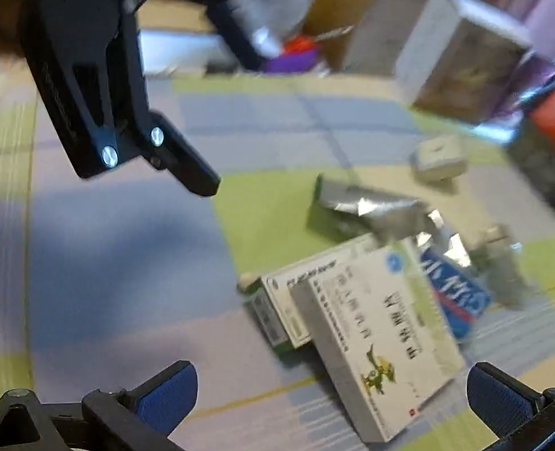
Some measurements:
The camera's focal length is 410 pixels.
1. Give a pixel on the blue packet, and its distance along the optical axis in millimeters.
[451, 292], 329 mm
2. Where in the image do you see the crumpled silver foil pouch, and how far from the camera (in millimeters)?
[361, 214], 373 mm
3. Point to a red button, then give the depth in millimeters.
This photo doesn't show any red button.
